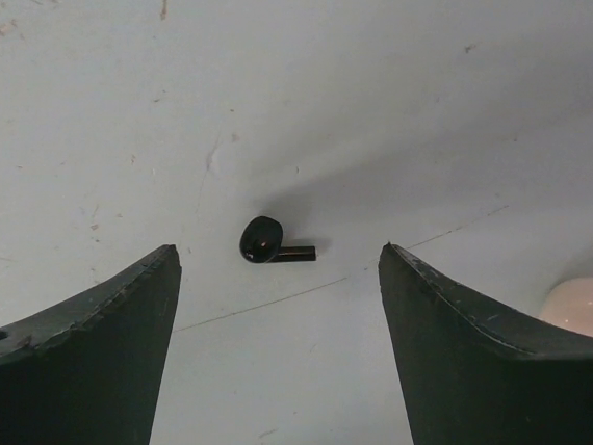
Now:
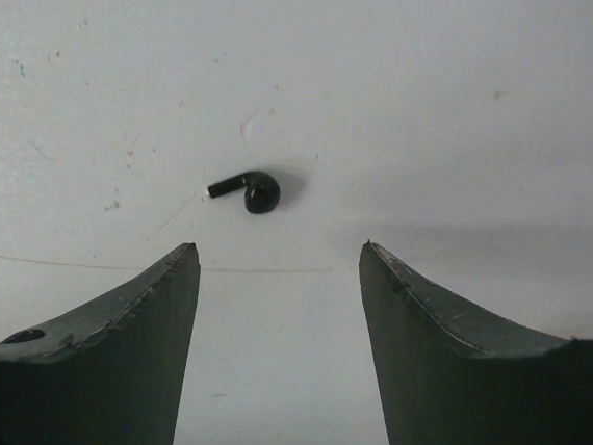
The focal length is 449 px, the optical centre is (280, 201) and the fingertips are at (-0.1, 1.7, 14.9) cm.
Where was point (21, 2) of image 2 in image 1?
out of view
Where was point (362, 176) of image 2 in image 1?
[352, 174]
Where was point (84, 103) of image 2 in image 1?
[24, 189]
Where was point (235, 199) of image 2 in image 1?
[227, 244]
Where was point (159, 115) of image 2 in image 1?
[113, 177]
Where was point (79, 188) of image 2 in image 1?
[51, 280]
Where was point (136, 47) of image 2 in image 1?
[61, 111]
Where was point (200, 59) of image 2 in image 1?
[137, 104]
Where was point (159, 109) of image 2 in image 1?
[110, 171]
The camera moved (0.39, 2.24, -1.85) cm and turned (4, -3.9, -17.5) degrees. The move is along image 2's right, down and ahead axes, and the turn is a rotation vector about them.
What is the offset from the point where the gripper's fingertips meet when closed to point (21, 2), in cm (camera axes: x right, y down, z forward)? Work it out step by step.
Match in image 1: out of view, so can't triangulate
Estimated depth: about 18.3 cm
Right of the camera: about -10.7 cm
Down from the camera: about -8.2 cm
From the fingertips = (right, down, depth) - fingertips = (-10.7, -8.2, 18.3) - (-0.1, 1.7, 14.9) = (-10.6, -9.9, 3.4) cm
Between the fingers? no
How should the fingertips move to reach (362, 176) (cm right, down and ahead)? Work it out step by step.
Match in image 1: (352, 174)
Lens distortion: small
Corrected for the turn = (352, 174) rotated by (-4, 3.9, 17.5) degrees = (383, 233)
Parallax in y = 233 - 176 = 57 px
Pixels from centre = 233 - 201 = 32 px
Depth = (focal length * move down - pixels from centre * move ahead) / parallax = (449 * 2.24 - 32 * (-1.85)) / 57 = (1005.76 - (-59.2)) / 57 = 1064.96 / 57 = 18.7 cm
Right of the camera = (x - centre x) * depth / focal length = (362 - 280) * 18.7 / 449 = 3.4 cm
Down from the camera = (y - centre y) * depth / focal length = (176 - 201) * 18.7 / 449 = -1.0 cm
From the fingertips = (right, down, depth) - fingertips = (3.4, -1.0, 18.7) - (-0.1, 1.7, 14.9) = (3.5, -2.7, 3.8) cm
Between the fingers? no
